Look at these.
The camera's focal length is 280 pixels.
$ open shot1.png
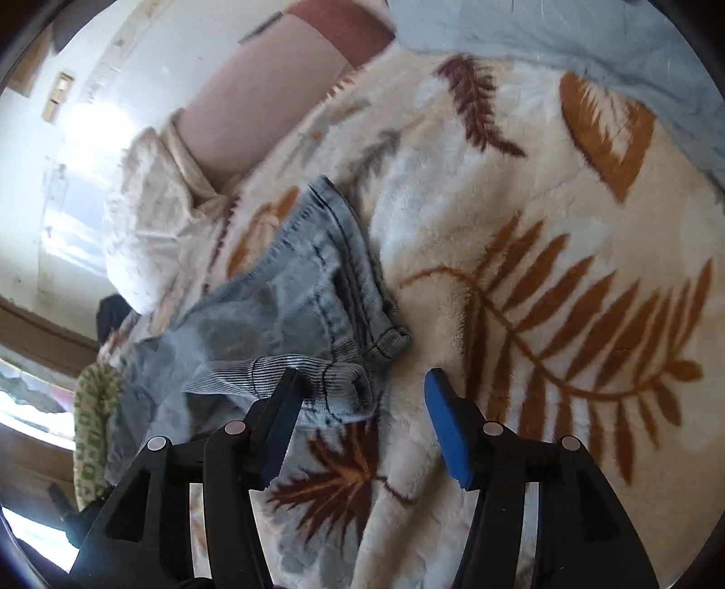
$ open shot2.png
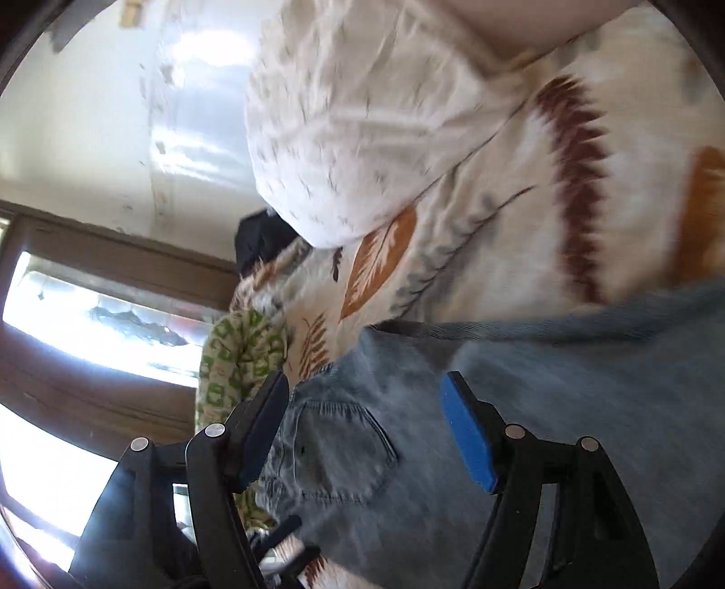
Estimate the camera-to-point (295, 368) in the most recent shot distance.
47.4 cm
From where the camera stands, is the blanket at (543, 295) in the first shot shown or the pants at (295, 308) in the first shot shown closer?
The blanket
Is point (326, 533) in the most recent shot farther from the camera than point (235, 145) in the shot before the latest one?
Nope
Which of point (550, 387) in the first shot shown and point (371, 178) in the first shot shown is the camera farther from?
Point (371, 178) in the first shot shown
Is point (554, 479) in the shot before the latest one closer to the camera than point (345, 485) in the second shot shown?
Yep
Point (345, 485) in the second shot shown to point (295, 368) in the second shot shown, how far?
27.1 cm
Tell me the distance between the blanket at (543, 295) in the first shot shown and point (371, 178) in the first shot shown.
15.6 cm
